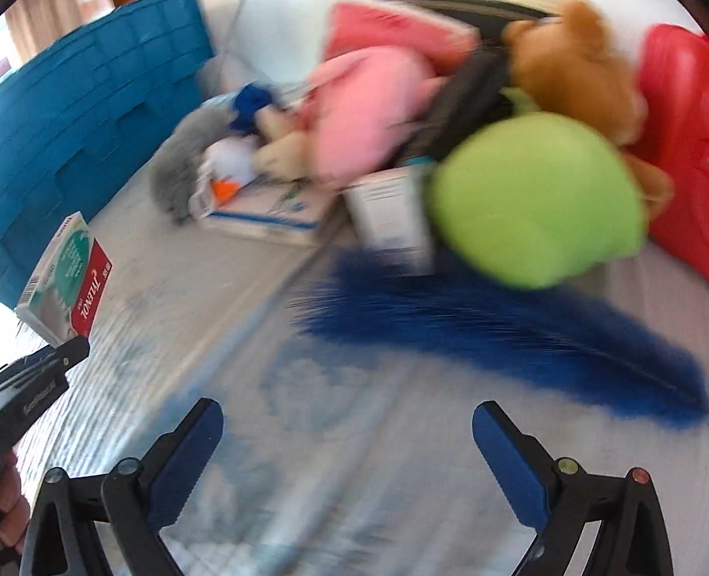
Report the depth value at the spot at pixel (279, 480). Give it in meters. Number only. 0.128
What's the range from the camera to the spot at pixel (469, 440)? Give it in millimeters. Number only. 130
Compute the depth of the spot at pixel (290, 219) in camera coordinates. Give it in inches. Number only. 8.8
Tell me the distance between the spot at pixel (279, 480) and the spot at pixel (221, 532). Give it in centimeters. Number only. 4.8
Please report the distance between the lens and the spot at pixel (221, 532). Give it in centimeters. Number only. 11.0
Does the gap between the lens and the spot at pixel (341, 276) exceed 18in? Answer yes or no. No.
